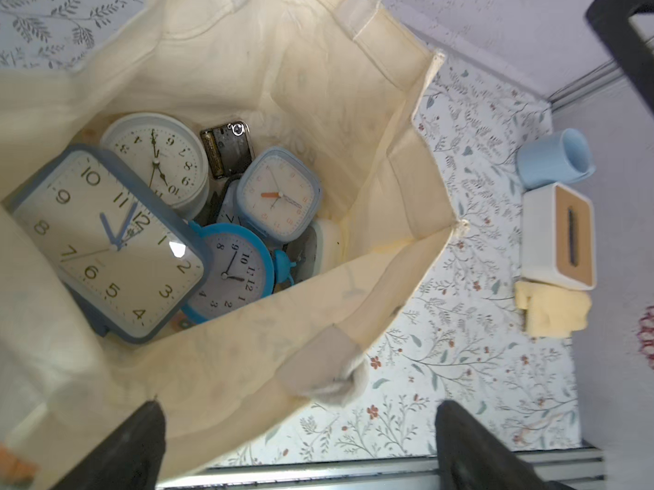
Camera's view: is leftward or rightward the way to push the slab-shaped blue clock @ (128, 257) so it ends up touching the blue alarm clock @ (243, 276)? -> rightward
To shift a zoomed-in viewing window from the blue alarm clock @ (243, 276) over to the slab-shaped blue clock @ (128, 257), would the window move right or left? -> left
